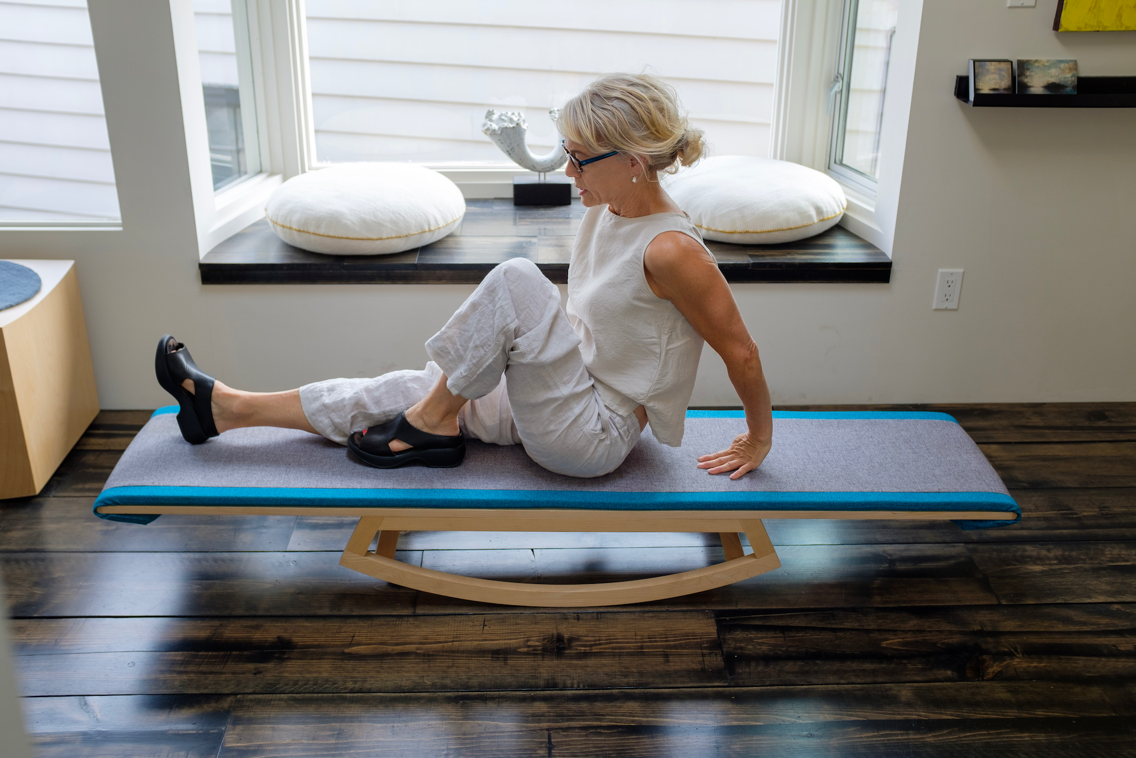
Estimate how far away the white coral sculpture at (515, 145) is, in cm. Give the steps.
Endpoints: (486, 112), (564, 164)
Real size ~ 31.6 cm
Size in the image = sqrt((564 - 486)**2 + (164 - 112)**2) = 94 px
Focal length ~ 860 px
Distance from the camera = focal length * real size / size in the image = 860 * 31.6 / 94 = 289.1 cm
